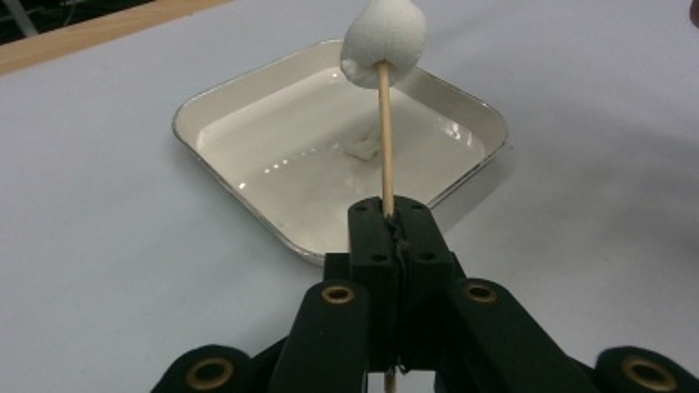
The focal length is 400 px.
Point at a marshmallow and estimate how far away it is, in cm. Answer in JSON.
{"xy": [386, 31], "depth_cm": 12.0}
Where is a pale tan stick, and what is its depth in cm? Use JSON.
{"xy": [383, 66], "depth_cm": 12.9}
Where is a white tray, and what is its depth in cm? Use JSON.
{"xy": [272, 124], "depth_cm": 24.5}
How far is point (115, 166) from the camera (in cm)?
22.2
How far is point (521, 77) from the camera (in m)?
0.290
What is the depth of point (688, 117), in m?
0.264
